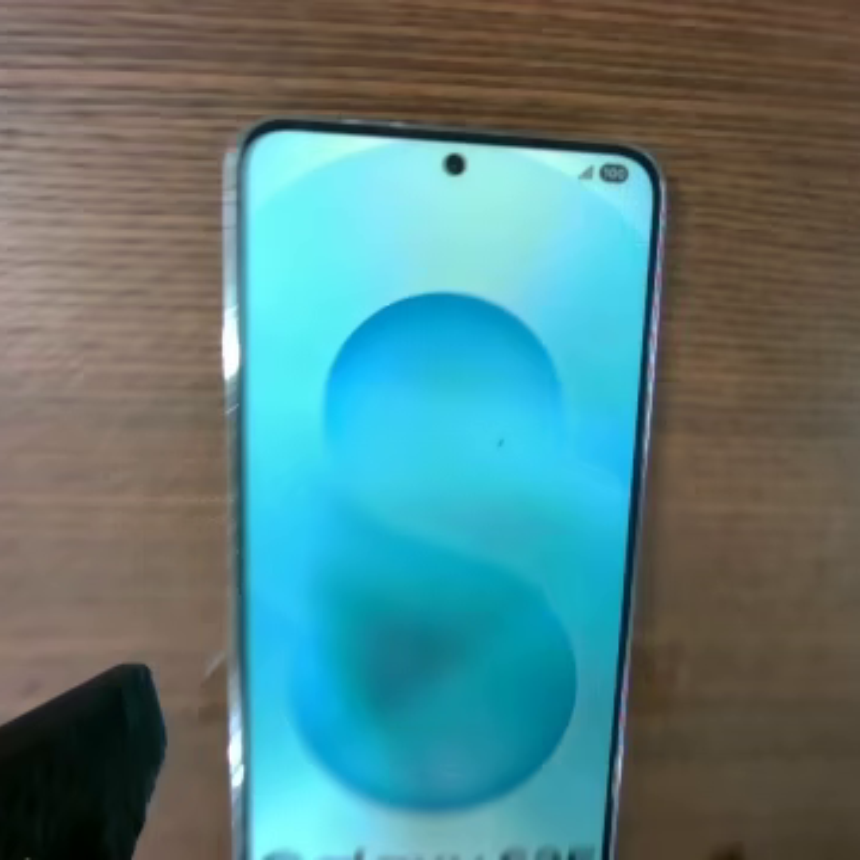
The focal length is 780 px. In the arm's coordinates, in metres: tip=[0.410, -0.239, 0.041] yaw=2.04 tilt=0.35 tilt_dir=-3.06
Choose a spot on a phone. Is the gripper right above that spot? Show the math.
Phone: pixel (443, 254)
Where the gripper would land: (504, 590)
Gap right in the picture ~ -0.010 m
Gap up in the picture ~ 0.058 m
Picture right, in the arm's axes = (cos(yaw), sin(yaw)) = (cos(2.04), sin(2.04)) = (-0.452, 0.892)
Picture up, in the arm's axes = (-sin(yaw), cos(yaw)) = (-0.892, -0.452)
Move = gap right * picture right + gap up * picture up = -0.010 * (-0.452, 0.892) + 0.058 * (-0.892, -0.452) = (-0.047, -0.035) m
Goal = tip + move = (0.410, -0.239) + (-0.047, -0.035) = (0.363, -0.274) m
Distance to move = sqrt((-0.047)**2 + (-0.035)**2) = 0.059 m
Lined up (within 0.02 m)? 0.059 >= 0.02, so no
